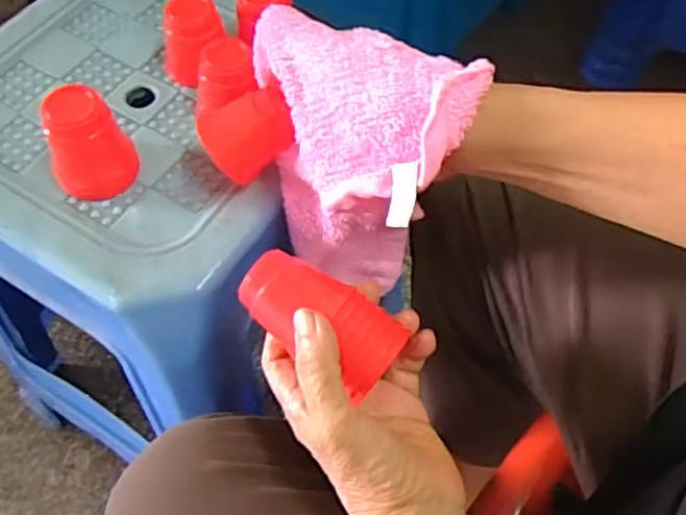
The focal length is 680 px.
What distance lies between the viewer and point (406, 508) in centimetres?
31.2

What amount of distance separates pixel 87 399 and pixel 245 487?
1.255 feet

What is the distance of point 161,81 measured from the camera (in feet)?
1.629

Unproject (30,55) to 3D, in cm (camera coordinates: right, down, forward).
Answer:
(-23.3, -15.0, 50.4)

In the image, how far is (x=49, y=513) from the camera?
2.693ft

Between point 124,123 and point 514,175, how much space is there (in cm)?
27.7

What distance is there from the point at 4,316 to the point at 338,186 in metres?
0.424

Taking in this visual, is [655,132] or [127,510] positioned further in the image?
[127,510]

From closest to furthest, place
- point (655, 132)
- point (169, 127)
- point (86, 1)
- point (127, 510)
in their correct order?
point (655, 132) < point (127, 510) < point (169, 127) < point (86, 1)

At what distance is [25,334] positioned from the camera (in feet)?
2.122

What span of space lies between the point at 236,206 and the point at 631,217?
0.234 metres

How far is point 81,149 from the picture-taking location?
15.98 inches

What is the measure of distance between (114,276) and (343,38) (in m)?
0.195

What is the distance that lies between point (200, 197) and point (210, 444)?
0.160m

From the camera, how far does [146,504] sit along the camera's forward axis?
0.356m

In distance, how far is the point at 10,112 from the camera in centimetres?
47.5

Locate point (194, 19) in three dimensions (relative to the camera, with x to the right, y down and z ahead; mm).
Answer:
(-100, -160, 455)

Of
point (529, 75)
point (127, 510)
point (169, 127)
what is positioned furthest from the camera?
point (529, 75)

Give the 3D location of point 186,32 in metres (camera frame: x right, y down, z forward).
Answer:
(-0.106, -0.152, 0.459)

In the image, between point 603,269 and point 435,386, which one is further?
point 435,386

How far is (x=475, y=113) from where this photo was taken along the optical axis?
32.5cm

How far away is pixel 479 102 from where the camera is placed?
1.070ft
